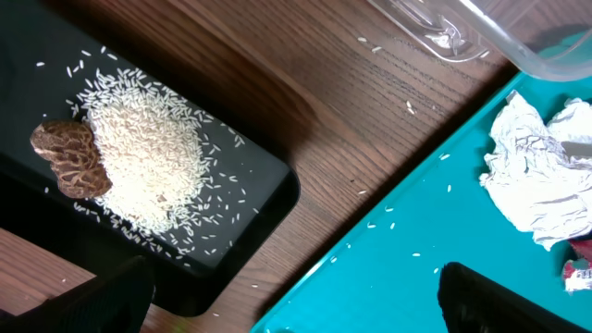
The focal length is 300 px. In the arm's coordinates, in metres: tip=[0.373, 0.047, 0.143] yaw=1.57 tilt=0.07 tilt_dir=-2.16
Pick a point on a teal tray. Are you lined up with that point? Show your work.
Teal tray: at (366, 290)
Spot straight below the gripper: (307, 133)
Gap right in the image ~ 0.061 m
Gap up in the image ~ -0.158 m
Image right, in the arm's axes = (cos(yaw), sin(yaw)) = (cos(1.57), sin(1.57)) = (0.001, 1.000)
Image up, in the arm's axes = (-sin(yaw), cos(yaw)) = (-1.000, 0.001)
Move = gap right * image right + gap up * image up = 0.061 * (0.001, 1.000) + (-0.158) * (-1.000, 0.001) = (0.158, 0.061) m
New position = tip + move = (0.373, 0.047) + (0.158, 0.061) = (0.531, 0.108) m
Distance to move = sqrt(0.158**2 + 0.061**2) = 0.169 m
Lined up (within 0.02 m)? 0.169 >= 0.02, so no
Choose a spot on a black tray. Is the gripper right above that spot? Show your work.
Black tray: at (40, 38)
Spot straight below the gripper: (307, 133)
Gap right in the image ~ -0.194 m
Gap up in the image ~ 0.066 m
Image right, in the arm's axes = (cos(yaw), sin(yaw)) = (cos(1.57), sin(1.57)) = (0.001, 1.000)
Image up, in the arm's axes = (-sin(yaw), cos(yaw)) = (-1.000, 0.001)
Move = gap right * image right + gap up * image up = -0.194 * (0.001, 1.000) + 0.066 * (-1.000, 0.001) = (-0.066, -0.194) m
New position = tip + move = (0.373, 0.047) + (-0.066, -0.194) = (0.307, -0.147) m
Distance to move = sqrt((-0.066)**2 + (-0.194)**2) = 0.205 m
Lined up (within 0.02 m)? 0.205 >= 0.02, so no
